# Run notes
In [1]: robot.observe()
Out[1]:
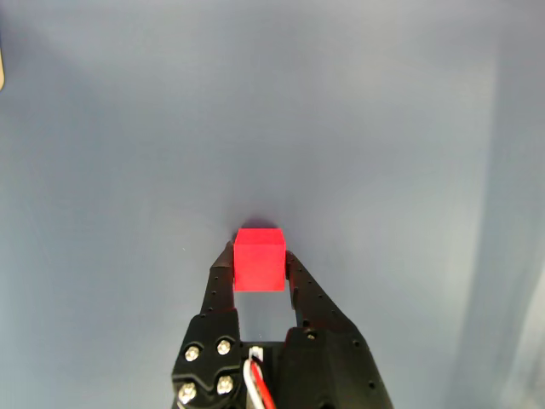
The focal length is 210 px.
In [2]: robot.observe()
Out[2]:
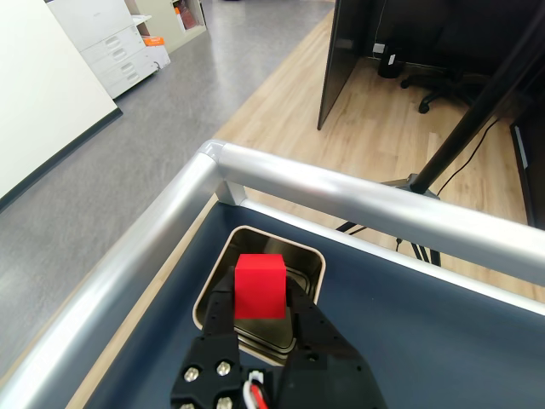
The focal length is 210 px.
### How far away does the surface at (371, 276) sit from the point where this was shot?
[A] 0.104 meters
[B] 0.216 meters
[B]

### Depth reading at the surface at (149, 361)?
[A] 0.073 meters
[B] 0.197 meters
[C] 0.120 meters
[B]

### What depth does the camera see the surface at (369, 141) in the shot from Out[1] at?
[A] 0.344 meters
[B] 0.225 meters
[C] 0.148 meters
[C]

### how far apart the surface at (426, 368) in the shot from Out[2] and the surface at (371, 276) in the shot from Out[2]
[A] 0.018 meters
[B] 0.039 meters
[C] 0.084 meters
[C]

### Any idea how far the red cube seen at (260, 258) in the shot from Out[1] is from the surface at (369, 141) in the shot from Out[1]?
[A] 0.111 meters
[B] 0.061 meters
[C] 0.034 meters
[A]

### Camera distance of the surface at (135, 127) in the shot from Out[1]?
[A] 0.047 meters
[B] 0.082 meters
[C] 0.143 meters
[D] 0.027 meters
[C]

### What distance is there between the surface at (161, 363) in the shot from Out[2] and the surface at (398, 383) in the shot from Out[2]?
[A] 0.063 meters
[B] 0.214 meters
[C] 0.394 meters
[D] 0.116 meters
[B]

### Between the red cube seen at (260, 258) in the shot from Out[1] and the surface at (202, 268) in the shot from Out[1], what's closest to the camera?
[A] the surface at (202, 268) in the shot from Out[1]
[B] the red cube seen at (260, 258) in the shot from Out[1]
[B]

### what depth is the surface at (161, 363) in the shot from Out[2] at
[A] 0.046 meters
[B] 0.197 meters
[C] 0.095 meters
[B]

